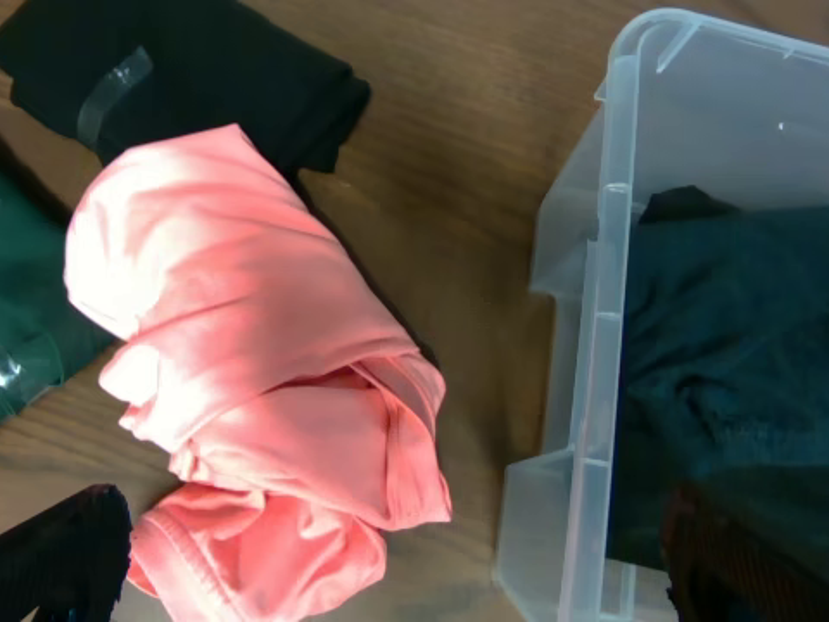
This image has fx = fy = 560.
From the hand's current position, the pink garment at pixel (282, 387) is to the left.
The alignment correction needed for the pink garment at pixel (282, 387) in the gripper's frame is 0.045 m left and 0.068 m down.
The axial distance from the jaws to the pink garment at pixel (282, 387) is 0.138 m.
